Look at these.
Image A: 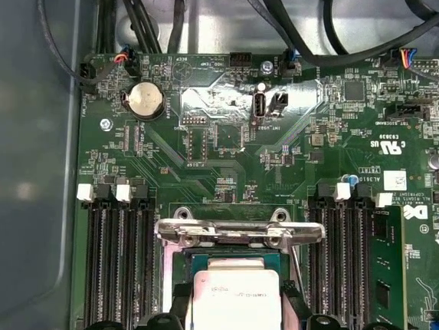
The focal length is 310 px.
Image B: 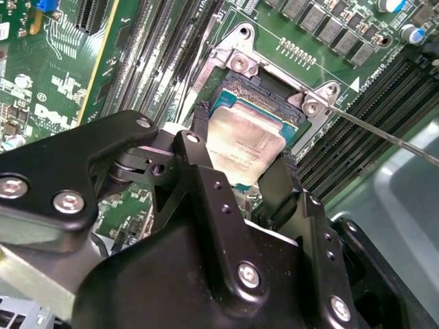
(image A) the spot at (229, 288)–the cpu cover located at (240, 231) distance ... 3.0 cm
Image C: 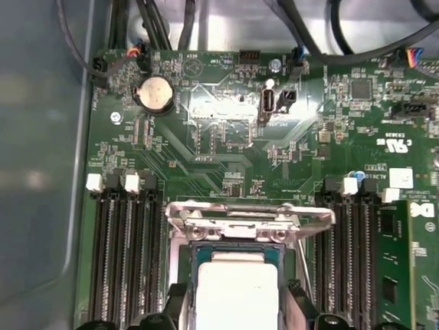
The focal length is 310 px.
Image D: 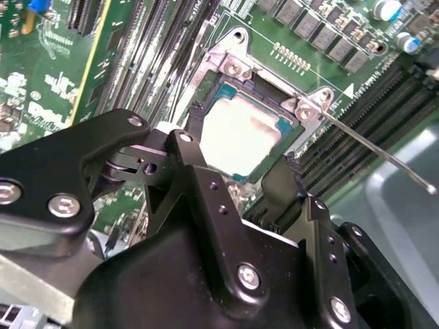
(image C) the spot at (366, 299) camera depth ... 16.4 cm
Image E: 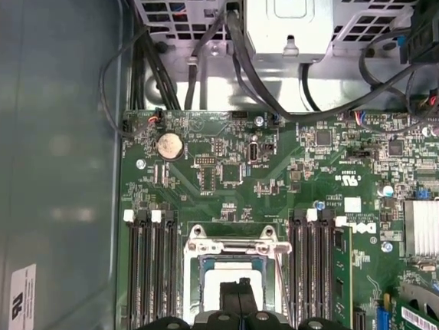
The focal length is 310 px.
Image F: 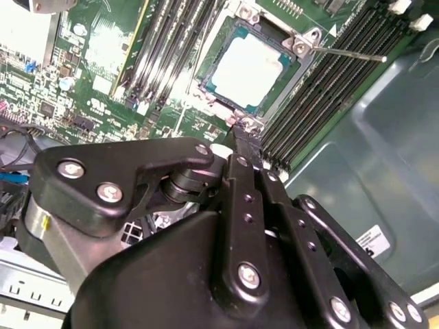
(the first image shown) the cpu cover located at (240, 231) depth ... 16.4 cm
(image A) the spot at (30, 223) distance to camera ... 13.9 cm
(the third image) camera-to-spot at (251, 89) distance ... 18.5 cm
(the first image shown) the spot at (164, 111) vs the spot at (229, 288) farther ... the spot at (164, 111)
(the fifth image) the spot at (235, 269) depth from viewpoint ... 22.8 cm
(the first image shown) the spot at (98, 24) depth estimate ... 20.2 cm
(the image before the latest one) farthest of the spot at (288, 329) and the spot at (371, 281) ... the spot at (371, 281)
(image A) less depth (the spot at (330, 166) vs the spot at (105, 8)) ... the spot at (330, 166)
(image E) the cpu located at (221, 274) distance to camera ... 22.8 cm
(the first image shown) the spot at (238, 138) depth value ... 17.9 cm
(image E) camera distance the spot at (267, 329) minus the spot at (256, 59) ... -8.0 cm
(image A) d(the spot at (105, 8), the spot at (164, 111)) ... 8.8 cm
